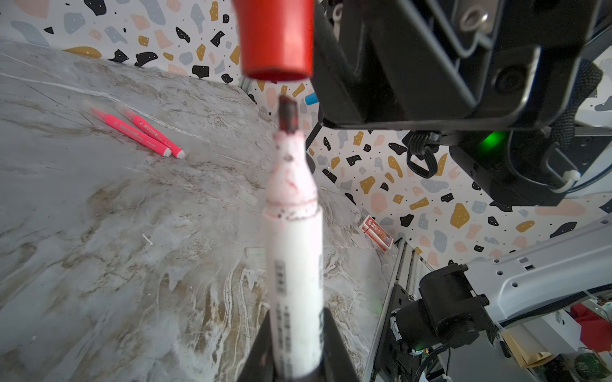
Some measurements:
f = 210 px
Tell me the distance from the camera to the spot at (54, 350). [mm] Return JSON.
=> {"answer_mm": 168}
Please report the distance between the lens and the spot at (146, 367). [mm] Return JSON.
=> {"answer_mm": 190}
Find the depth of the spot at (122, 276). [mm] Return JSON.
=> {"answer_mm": 223}
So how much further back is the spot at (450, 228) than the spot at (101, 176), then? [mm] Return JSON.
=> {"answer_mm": 314}
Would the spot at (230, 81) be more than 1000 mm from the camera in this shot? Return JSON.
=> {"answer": false}
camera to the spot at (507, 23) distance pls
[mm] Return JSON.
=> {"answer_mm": 67}
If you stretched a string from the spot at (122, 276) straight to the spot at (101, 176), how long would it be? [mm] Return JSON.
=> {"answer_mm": 137}
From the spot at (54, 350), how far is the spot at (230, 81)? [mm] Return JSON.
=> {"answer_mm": 752}
